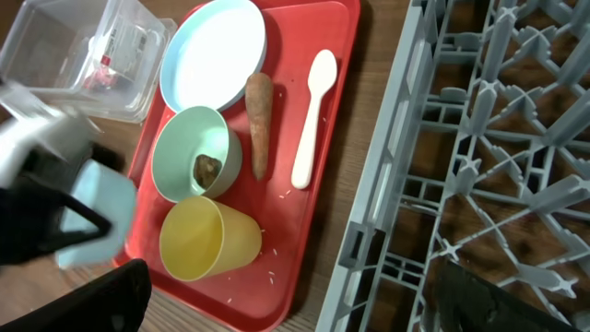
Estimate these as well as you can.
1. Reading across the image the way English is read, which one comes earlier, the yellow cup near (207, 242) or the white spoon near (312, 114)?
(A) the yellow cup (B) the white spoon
(A)
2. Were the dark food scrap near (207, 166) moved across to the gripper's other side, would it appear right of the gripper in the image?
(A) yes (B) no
(A)
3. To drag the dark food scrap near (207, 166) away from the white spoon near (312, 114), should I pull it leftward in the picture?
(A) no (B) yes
(B)
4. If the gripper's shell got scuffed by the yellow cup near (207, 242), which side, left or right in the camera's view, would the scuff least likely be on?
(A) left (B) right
(B)
